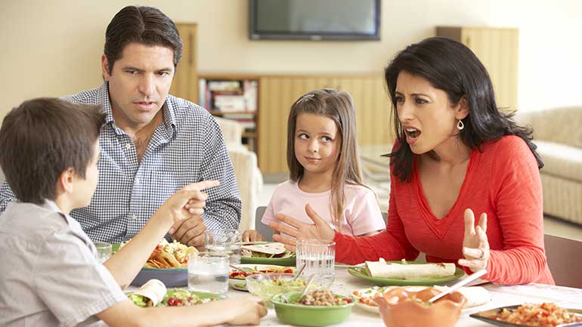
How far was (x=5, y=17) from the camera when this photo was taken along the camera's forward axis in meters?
8.23

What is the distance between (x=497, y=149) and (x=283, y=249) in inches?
24.4

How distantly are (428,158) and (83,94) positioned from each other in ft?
3.53

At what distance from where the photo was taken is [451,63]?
2.20 meters

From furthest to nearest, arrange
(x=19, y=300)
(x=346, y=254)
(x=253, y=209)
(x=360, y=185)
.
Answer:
1. (x=253, y=209)
2. (x=360, y=185)
3. (x=346, y=254)
4. (x=19, y=300)

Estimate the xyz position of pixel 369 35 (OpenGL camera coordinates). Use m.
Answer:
(0.82, 1.33, -8.81)

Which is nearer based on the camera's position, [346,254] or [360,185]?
[346,254]

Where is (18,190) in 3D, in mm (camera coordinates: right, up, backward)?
(-507, -51, -1572)

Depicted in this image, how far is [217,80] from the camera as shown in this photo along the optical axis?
8.49 m

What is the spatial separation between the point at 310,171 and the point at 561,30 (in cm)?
744

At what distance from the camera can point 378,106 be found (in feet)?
28.9

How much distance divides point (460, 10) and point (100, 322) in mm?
8135

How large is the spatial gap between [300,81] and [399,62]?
635 centimetres

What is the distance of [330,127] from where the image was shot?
2740 millimetres

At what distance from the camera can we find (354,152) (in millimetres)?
2799

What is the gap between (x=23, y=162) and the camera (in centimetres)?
155

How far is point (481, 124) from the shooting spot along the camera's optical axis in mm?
2213

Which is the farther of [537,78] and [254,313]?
[537,78]

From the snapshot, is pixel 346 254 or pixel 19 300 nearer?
pixel 19 300

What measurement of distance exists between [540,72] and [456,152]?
25.1 ft

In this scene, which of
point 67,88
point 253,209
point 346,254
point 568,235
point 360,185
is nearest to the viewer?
point 346,254

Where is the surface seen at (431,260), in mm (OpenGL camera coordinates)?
(394, -270, -2361)

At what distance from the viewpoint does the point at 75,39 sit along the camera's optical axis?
8.31 meters
